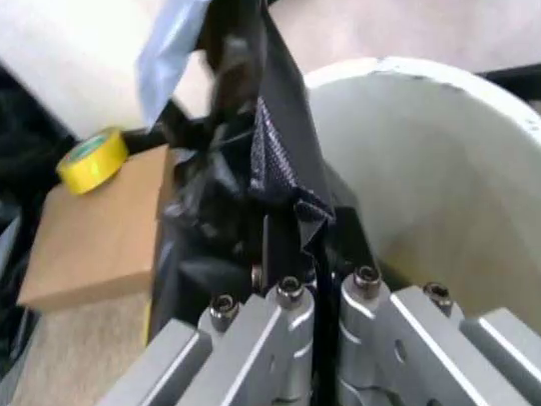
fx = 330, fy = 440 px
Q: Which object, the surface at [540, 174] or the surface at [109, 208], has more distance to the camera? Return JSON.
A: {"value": "surface at [109, 208]"}
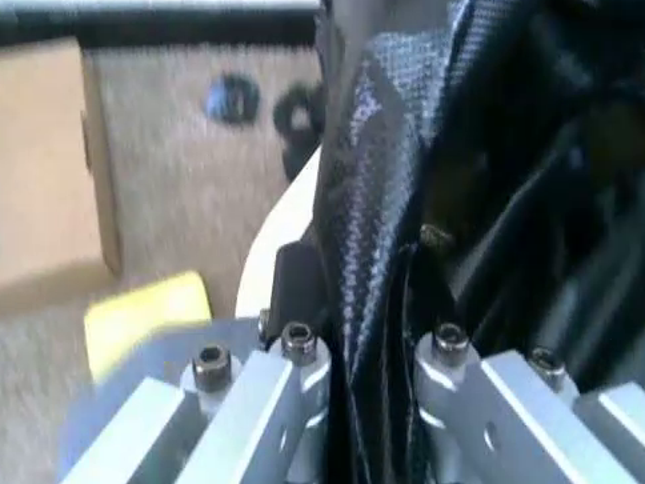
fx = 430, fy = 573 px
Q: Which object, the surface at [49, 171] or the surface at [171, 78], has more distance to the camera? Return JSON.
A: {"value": "surface at [171, 78]"}
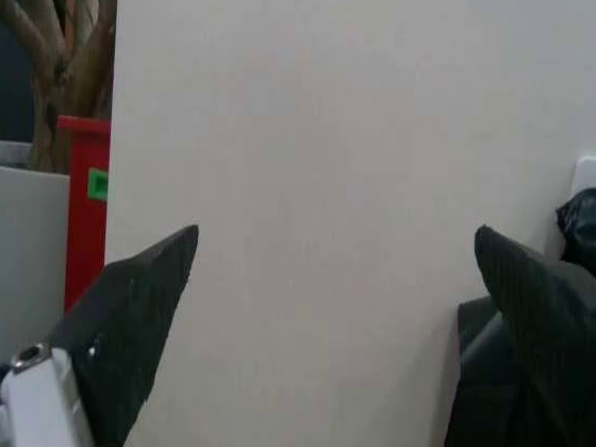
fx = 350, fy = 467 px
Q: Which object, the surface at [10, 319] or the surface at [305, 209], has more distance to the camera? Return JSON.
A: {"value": "surface at [10, 319]"}
